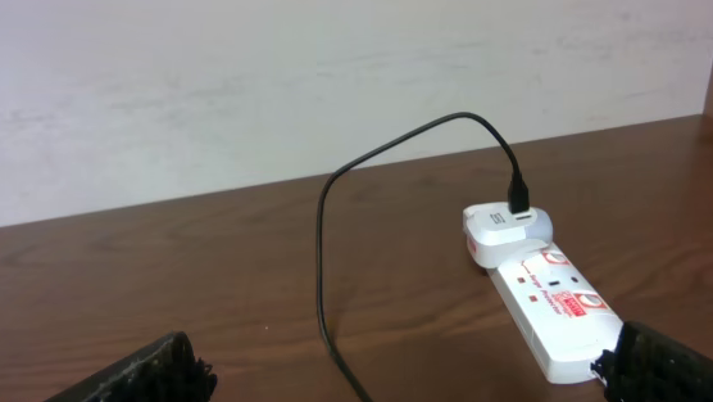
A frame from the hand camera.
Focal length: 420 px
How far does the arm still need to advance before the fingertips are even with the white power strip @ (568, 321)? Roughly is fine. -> Roughly 0.16 meters ahead of the tips.
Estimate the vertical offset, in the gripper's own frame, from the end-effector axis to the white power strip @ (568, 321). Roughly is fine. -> Shift 0.12 meters down.
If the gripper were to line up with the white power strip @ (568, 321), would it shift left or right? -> My answer: right.
